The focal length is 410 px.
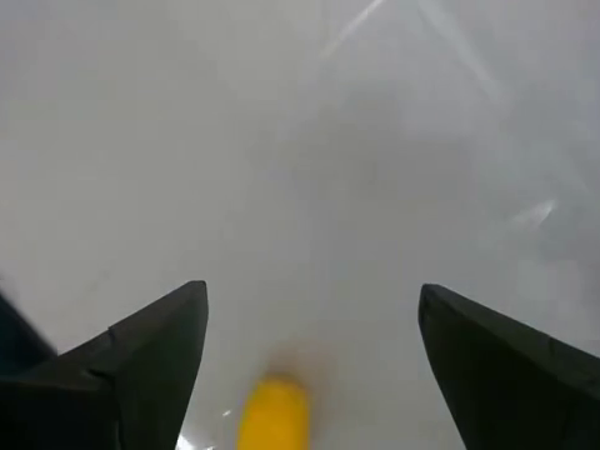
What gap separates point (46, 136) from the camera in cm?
24.0

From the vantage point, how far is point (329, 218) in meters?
0.226

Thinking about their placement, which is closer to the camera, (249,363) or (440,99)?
(440,99)

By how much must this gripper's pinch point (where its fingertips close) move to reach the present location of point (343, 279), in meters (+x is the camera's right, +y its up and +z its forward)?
(0.020, -0.012, 0.126)

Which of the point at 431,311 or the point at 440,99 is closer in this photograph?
the point at 431,311

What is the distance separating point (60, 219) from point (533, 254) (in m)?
0.280

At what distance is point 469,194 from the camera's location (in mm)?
211

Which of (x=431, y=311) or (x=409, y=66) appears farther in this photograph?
(x=409, y=66)

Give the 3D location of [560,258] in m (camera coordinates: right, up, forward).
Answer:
(0.133, -0.017, 0.212)

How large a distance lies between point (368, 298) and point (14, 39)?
25.6cm

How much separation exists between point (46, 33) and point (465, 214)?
25.3cm

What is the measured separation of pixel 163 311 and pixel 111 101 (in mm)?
189

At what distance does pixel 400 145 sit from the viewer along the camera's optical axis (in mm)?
210

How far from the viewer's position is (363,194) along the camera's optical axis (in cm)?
22.0

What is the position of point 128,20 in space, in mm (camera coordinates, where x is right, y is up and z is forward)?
(-93, 111, 214)

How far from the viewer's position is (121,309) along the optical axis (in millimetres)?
267

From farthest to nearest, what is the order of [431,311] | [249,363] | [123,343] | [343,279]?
1. [249,363]
2. [343,279]
3. [431,311]
4. [123,343]

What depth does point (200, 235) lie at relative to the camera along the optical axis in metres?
0.242

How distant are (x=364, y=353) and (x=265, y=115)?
150mm

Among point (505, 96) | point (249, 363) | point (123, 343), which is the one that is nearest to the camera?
point (123, 343)

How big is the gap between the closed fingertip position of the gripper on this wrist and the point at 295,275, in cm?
13.0

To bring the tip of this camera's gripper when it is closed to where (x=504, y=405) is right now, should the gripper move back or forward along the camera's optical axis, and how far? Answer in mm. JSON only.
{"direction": "back", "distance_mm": 35}

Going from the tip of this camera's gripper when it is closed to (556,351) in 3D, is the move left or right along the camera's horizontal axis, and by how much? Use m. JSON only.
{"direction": "right", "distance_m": 0.039}

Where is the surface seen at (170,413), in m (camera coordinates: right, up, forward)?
(-0.026, -0.037, 0.078)

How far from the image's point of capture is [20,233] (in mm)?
263

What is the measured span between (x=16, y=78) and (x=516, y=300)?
12.37 inches

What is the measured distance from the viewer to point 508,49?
191 mm
